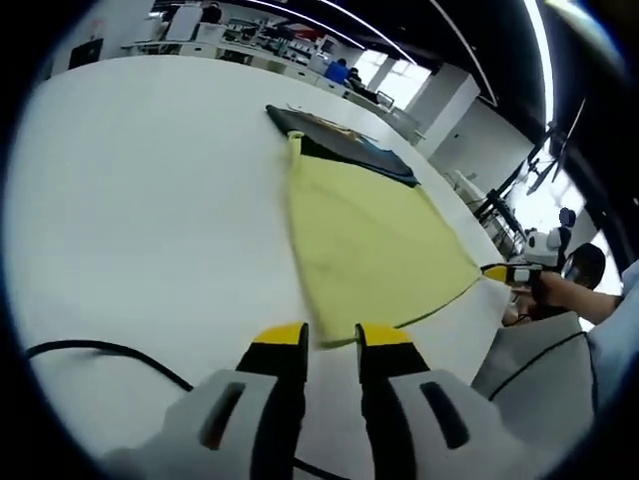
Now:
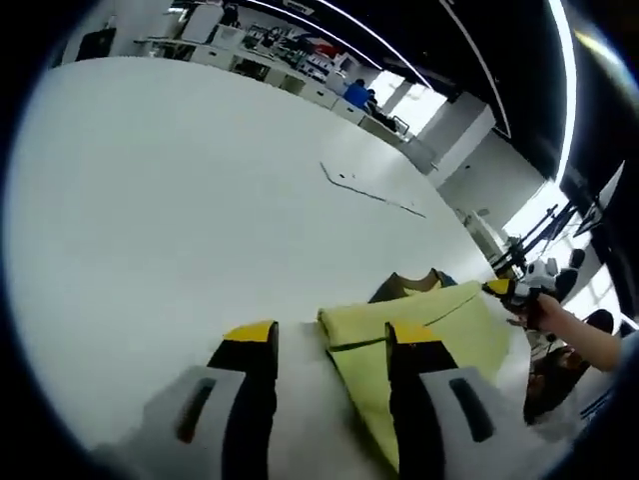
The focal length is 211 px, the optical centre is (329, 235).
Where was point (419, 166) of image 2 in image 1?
[407, 137]
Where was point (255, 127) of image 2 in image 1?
[242, 87]
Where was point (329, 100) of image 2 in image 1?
[311, 79]
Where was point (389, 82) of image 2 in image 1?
[373, 61]
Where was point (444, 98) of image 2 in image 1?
[428, 72]
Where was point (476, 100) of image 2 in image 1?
[458, 70]
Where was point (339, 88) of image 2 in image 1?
[319, 67]
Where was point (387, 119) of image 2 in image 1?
[370, 93]
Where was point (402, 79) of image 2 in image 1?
[385, 56]
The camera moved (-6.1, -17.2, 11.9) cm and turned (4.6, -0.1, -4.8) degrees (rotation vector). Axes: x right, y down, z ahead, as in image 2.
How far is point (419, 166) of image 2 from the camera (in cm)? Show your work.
Match in image 1: (407, 137)
Lens distortion: too large to triangulate
Depth by eye ≈ 256.7 cm
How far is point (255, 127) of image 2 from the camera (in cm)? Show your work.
Match in image 1: (242, 87)
Lens distortion: too large to triangulate
Depth by eye ≈ 31.9 cm
